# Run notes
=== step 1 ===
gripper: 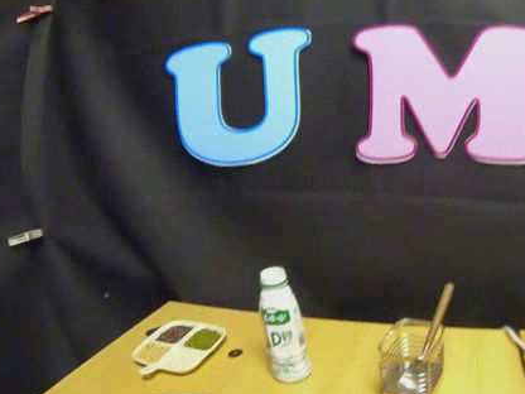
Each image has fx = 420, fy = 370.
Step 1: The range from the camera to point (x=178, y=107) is 93 centimeters.
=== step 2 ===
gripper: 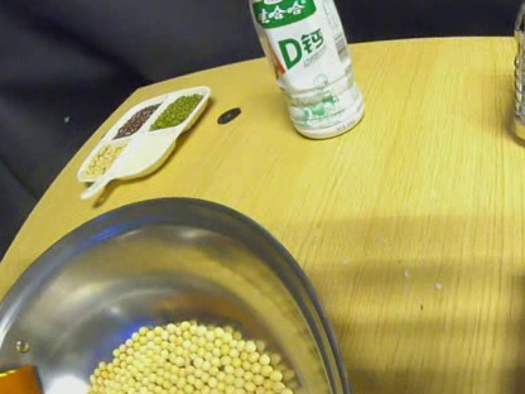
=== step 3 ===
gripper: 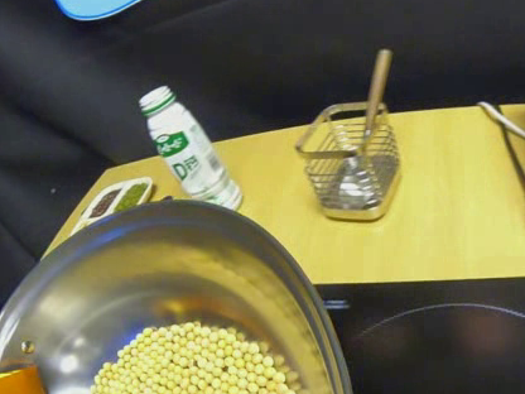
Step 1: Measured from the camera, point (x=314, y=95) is 83 centimeters away.
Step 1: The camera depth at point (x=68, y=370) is 103 centimeters.
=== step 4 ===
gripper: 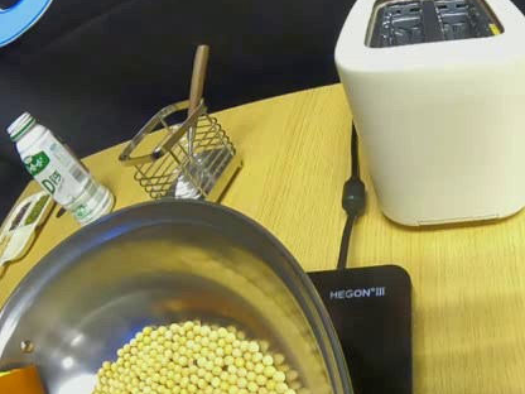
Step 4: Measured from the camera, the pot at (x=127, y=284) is 24 centimeters away.
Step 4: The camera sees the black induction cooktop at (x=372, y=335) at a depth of 20 centimeters.
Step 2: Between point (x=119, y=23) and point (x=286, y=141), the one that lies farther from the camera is point (x=119, y=23).
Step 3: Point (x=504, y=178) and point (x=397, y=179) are 12 centimeters apart.
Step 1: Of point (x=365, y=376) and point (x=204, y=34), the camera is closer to point (x=365, y=376).
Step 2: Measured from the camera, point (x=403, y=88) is 38 centimeters away.
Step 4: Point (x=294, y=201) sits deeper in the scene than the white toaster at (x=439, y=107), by 19 centimeters.
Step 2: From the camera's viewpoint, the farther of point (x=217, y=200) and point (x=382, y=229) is point (x=217, y=200).
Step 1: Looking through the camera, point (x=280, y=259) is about 93 centimeters away.
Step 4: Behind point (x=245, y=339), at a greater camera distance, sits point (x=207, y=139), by 24 centimeters.
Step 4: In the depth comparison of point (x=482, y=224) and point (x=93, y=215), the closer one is point (x=482, y=224).
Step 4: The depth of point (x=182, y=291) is 23 centimeters.
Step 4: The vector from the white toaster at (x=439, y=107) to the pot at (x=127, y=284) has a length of 22 centimeters.
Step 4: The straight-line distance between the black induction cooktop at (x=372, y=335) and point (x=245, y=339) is 7 centimeters.
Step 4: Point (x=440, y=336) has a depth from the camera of 23 centimeters.
